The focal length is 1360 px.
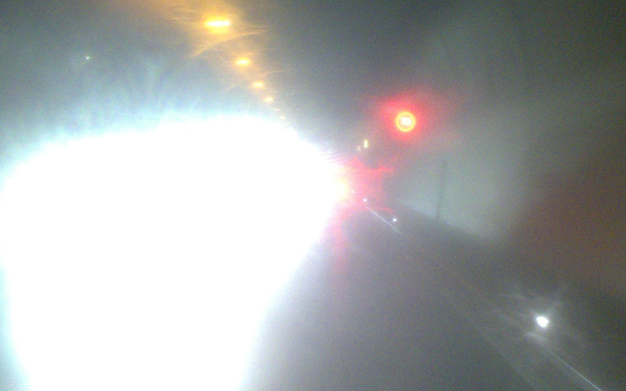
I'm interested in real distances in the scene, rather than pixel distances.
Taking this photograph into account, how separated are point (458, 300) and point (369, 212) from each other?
19168 millimetres

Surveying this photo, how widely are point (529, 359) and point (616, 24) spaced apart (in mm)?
5186

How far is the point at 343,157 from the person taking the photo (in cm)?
3501

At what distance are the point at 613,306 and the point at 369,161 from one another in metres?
21.8

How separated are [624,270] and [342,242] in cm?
2110

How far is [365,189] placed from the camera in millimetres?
34951

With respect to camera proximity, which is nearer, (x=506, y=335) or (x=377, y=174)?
(x=506, y=335)

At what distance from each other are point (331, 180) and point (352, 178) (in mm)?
544

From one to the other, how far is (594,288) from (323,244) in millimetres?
20149

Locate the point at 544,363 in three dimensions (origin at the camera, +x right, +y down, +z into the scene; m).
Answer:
(1.77, 1.28, 10.38)

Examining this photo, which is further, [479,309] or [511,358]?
[479,309]

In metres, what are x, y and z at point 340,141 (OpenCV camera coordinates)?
(0.69, -1.38, 34.83)

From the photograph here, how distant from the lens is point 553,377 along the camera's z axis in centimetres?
993

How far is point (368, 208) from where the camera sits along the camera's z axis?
3476cm

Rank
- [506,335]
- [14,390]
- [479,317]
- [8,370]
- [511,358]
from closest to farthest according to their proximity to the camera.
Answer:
[8,370]
[14,390]
[511,358]
[506,335]
[479,317]

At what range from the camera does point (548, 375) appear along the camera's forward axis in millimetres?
9927

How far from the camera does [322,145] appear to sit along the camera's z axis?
3487cm

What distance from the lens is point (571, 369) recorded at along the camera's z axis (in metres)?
10.00

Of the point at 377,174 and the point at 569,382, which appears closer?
the point at 569,382

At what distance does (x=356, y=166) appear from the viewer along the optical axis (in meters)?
34.9

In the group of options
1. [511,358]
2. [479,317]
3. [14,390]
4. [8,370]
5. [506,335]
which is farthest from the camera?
[479,317]

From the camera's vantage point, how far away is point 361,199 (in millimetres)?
34823

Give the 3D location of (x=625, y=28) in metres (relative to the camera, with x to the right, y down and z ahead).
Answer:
(3.32, -1.76, 14.38)
